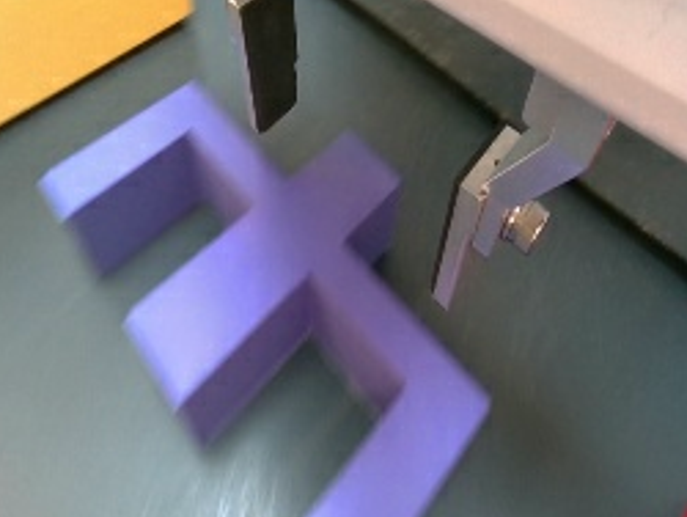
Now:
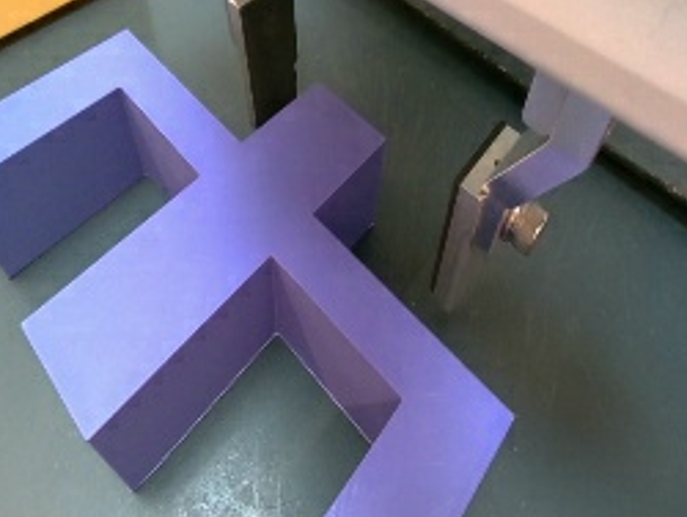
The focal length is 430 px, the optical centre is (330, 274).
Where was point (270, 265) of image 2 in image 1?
[310, 277]
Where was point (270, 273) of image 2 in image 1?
[309, 284]
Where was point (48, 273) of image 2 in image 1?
[128, 275]
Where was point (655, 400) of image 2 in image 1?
[616, 400]
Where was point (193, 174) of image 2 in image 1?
[249, 203]
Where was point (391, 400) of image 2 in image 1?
[398, 381]
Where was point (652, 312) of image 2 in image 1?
[620, 329]
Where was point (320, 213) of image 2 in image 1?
[348, 238]
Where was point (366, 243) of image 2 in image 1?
[383, 263]
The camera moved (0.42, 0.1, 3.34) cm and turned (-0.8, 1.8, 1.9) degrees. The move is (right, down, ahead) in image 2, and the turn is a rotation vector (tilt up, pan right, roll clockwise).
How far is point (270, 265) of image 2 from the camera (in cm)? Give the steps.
Same point in image 1: (310, 277)
Lens distortion: small
Without the rotation = (310, 277) rotated by (0.8, -1.8, -1.9) degrees = (296, 272)
Parallax in x = 296 - 270 = 26 px
Pixels from centre = 296 - 330 = -34 px
Depth = (focal length · move right - pixels from centre · move ahead) / parallax = (430 · 0.42 - (-34) · 3.34) / 26 = (180.6 - (-113.56)) / 26 = 294.16 / 26 = 11.3 cm
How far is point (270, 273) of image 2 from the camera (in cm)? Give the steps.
Same point in image 1: (309, 284)
Lens distortion: small
Without the rotation = (309, 284) rotated by (0.8, -1.8, -1.9) degrees = (296, 279)
Parallax in x = 296 - 270 = 26 px
Pixels from centre = 296 - 330 = -34 px
Depth = (focal length · move right - pixels from centre · move ahead) / parallax = (430 · 0.42 - (-34) · 3.34) / 26 = (180.6 - (-113.56)) / 26 = 294.16 / 26 = 11.3 cm
